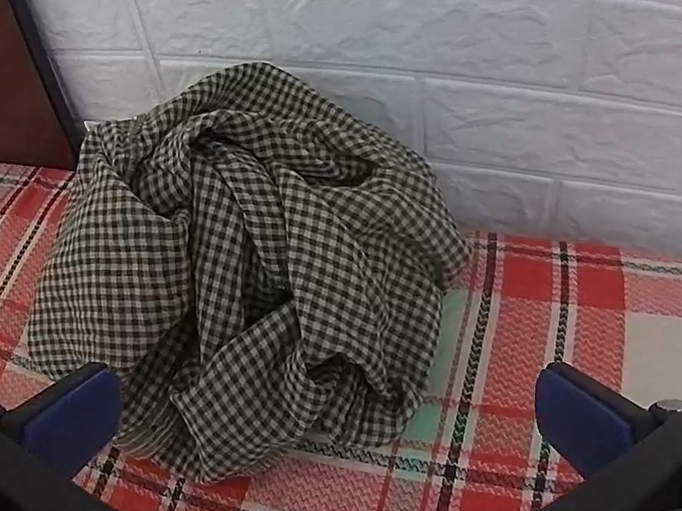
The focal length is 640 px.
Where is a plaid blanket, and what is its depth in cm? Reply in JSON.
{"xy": [255, 252], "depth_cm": 33.6}
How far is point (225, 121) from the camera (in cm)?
33.6
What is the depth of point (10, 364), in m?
0.416
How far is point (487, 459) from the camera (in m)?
0.315
